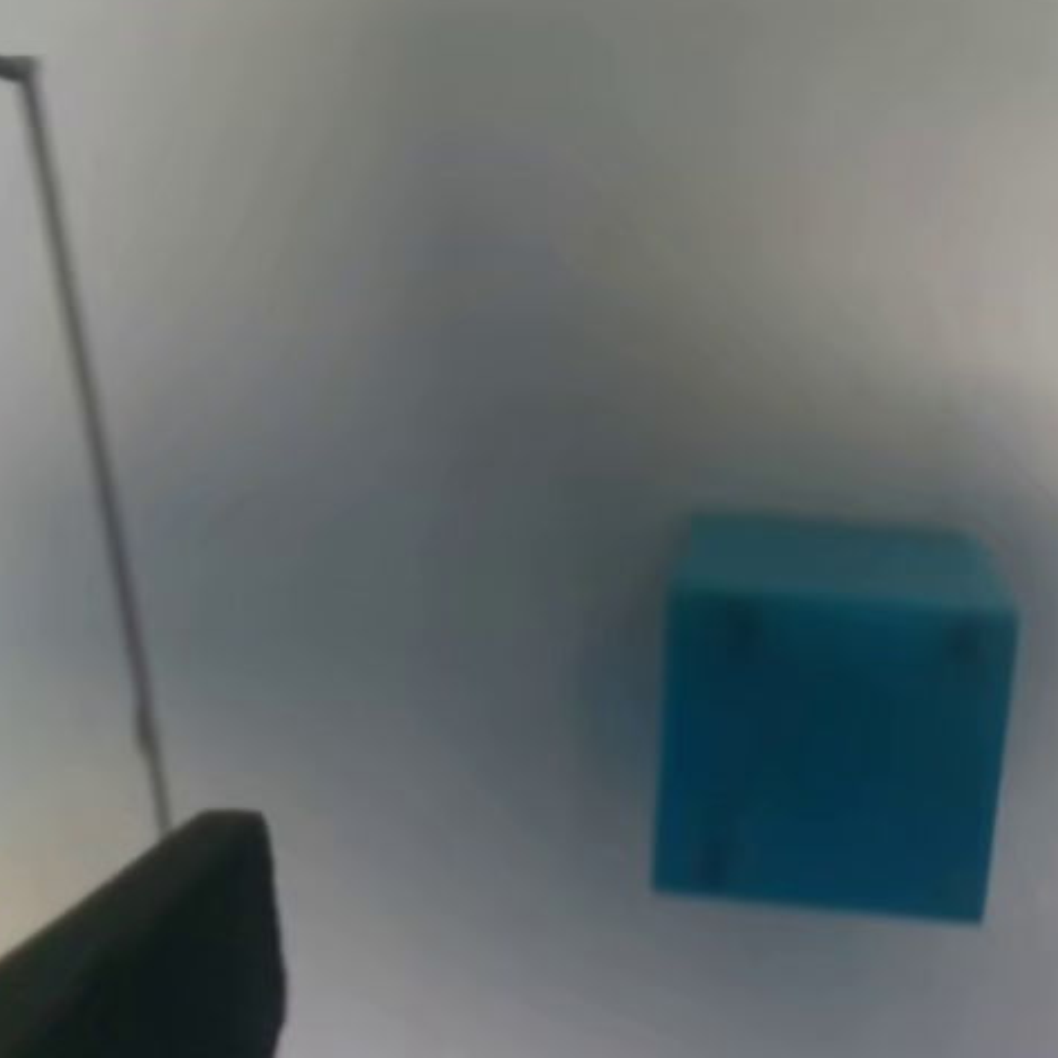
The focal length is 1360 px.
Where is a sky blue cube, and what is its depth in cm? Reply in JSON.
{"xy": [842, 654], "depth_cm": 16.0}
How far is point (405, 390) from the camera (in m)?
0.185
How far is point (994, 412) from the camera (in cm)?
18.1
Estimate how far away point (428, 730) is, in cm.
20.5
